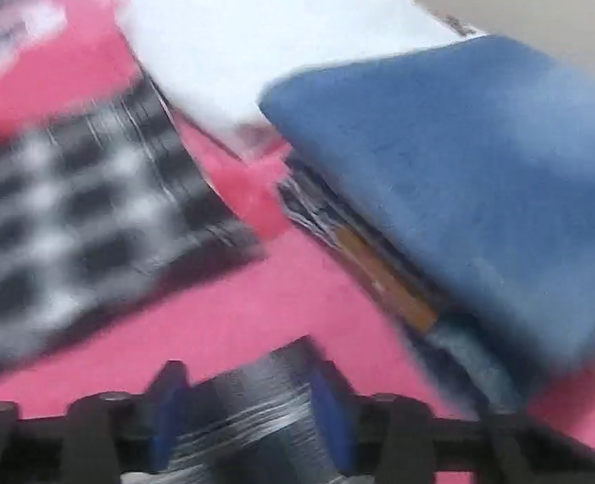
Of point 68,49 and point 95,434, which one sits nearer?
point 95,434

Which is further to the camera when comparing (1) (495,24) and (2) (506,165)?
(1) (495,24)

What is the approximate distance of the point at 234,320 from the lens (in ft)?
0.71

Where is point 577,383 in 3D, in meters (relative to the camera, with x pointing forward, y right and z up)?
(0.182, 0.113, -0.054)

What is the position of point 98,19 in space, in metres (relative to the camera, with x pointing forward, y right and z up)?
(0.569, -0.238, 0.277)

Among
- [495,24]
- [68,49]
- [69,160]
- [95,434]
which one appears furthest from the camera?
[495,24]

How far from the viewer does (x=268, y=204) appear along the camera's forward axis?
0.27 metres

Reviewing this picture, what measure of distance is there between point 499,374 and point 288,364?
80 millimetres

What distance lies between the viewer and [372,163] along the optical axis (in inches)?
7.78

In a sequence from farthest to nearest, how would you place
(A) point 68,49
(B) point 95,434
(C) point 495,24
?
(C) point 495,24 → (A) point 68,49 → (B) point 95,434

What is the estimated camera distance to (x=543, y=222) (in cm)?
17.2

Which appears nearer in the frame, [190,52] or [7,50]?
[190,52]

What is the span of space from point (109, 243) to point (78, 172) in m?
0.09

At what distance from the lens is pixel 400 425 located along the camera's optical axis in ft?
0.29

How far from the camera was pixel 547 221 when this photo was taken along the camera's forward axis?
0.565ft

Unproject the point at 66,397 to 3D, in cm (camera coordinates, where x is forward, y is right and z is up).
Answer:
(19.5, -9.5, -6.4)

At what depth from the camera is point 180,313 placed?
22.2cm

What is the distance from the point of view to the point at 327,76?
0.23 metres

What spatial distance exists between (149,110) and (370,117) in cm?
20.8

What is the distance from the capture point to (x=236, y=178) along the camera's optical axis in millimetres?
288

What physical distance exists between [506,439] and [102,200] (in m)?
0.27

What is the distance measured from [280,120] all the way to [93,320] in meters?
0.12

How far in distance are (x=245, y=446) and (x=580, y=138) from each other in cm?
19.6
